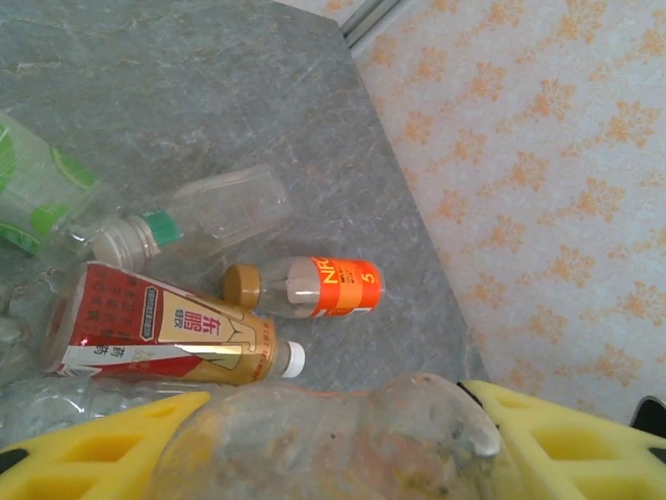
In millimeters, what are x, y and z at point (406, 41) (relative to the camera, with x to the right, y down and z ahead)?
(124, -332, 644)

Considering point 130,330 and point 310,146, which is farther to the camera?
point 310,146

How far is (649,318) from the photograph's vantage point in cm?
48.2

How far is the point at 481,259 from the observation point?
2.008ft

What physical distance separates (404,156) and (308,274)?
0.386 m

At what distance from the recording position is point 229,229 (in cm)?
33.2

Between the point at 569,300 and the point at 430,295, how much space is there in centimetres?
18.0

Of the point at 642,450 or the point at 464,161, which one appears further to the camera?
the point at 464,161

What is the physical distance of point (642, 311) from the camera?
485 millimetres

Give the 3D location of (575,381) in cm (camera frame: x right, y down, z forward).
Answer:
(33.5, 17.7, 54.8)

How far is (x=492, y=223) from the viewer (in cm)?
59.5

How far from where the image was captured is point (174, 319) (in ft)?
0.858

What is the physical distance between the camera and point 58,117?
0.321m

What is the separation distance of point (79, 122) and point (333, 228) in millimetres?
276

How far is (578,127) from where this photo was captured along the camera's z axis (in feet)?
1.648

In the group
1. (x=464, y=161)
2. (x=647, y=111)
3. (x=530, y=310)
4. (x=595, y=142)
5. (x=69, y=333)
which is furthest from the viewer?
(x=464, y=161)

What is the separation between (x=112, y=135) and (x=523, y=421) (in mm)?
376

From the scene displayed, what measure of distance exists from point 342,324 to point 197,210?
211mm

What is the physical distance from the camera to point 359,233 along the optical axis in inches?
20.59

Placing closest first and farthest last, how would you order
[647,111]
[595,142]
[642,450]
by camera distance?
[642,450] < [647,111] < [595,142]

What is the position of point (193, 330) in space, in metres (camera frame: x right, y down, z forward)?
(-0.088, 0.052, 0.267)

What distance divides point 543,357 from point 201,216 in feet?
1.664

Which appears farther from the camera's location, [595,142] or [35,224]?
[595,142]
